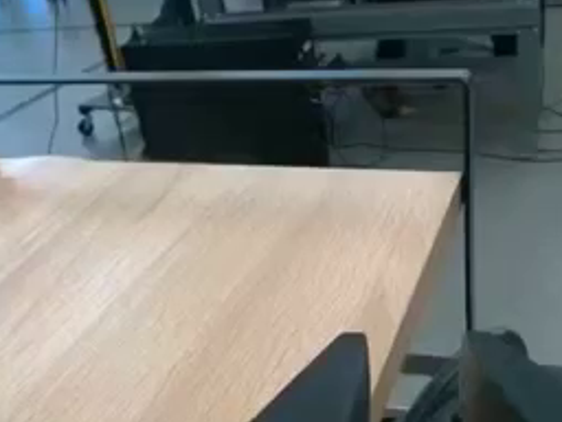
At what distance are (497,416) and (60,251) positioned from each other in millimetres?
163

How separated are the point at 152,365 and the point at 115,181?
117 mm

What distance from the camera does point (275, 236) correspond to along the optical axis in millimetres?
207

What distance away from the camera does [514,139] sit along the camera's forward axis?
2.67 metres

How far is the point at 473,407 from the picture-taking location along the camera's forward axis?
0.323ft

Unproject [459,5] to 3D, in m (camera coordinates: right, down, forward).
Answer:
(0.598, -0.680, 2.337)

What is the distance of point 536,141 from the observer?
264.9 cm

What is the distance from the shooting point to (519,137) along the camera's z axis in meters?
2.66

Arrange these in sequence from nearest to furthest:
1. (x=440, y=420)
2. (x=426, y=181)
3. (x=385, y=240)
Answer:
(x=385, y=240)
(x=426, y=181)
(x=440, y=420)

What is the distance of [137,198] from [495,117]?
2.69 metres

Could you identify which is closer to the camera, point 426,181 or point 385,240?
point 385,240

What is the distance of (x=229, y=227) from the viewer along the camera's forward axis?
0.709ft

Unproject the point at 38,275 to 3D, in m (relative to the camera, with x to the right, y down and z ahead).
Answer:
(-0.068, 0.019, 0.208)

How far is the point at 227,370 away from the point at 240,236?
6.0 centimetres

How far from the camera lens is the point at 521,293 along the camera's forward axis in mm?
1882

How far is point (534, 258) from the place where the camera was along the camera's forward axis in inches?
79.74

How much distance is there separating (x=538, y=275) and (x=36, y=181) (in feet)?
6.13

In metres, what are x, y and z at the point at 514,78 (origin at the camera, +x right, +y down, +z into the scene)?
(0.874, -0.494, 2.592)

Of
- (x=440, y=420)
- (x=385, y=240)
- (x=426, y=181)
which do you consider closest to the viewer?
(x=385, y=240)

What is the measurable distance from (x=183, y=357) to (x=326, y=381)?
84 mm

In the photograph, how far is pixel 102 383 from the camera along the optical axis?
0.525 feet

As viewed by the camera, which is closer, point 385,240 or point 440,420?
point 385,240
